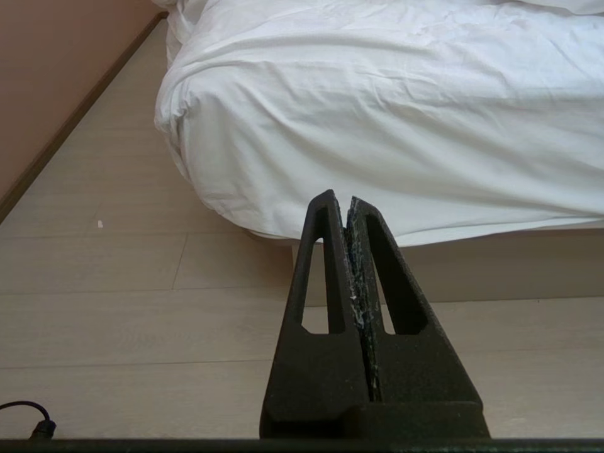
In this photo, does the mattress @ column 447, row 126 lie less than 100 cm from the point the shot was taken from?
Yep.

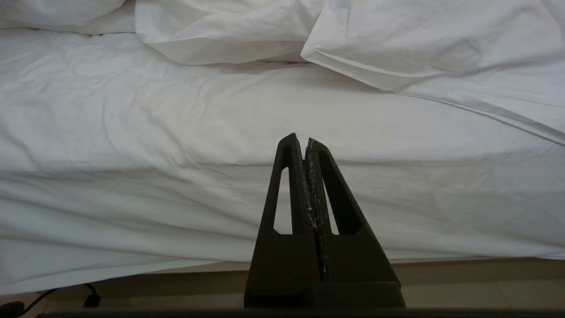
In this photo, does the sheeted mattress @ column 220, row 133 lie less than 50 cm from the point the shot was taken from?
Yep.

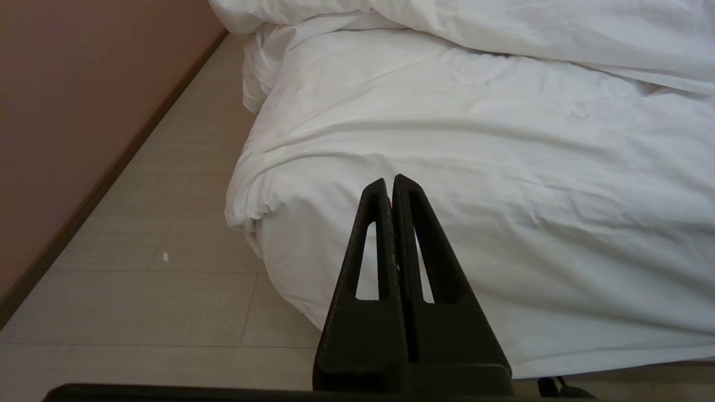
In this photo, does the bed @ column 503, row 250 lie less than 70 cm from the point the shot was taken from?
Yep.

